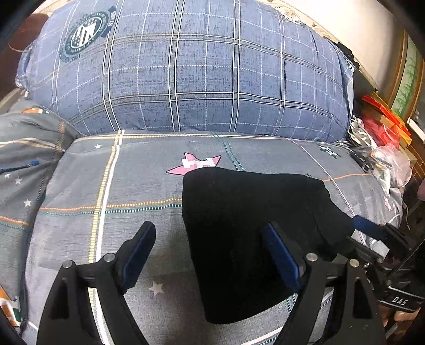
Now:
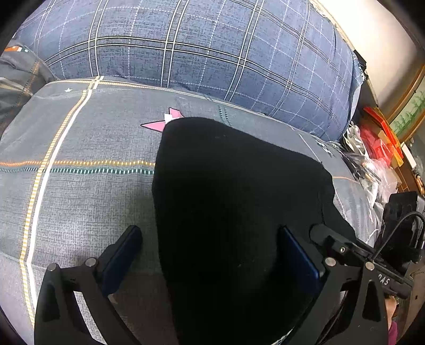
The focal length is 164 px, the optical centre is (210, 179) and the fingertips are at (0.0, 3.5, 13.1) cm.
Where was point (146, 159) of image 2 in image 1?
[174, 196]
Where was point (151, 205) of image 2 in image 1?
[182, 227]
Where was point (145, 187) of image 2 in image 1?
[177, 215]
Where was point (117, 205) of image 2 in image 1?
[159, 230]
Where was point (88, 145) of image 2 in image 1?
[130, 192]
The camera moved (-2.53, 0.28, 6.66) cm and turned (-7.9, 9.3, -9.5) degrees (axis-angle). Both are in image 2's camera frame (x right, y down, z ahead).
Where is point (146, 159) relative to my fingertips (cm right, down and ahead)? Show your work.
Same point in image 1: (174, 196)
Lens distortion: small
Without the rotation = (174, 196) rotated by (7.9, -9.3, 9.5) degrees = (144, 165)
Parallax in y = 165 - 159 = 6 px, too small to triangulate
Estimated depth: about 15.1 cm
Right of the camera: about -6.3 cm
Down from the camera: about -1.9 cm
Offset = (right, down, depth) - fingertips = (-6.3, -1.9, 15.1) - (0.0, 3.5, 13.1) = (-6.3, -5.4, 2.0) cm
Between the fingers? no
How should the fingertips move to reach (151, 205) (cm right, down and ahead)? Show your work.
Same point in image 1: (182, 227)
Lens distortion: small
Without the rotation = (182, 227) rotated by (7.9, -9.3, 9.5) degrees = (149, 197)
Parallax in y = 197 - 205 = -8 px, too small to triangulate
Estimated depth: about 12.8 cm
Right of the camera: about -5.0 cm
Down from the camera: about 2.2 cm
Offset = (right, down, depth) - fingertips = (-5.0, 2.2, 12.8) - (0.0, 3.5, 13.1) = (-5.0, -1.3, -0.3) cm
Between the fingers? maybe
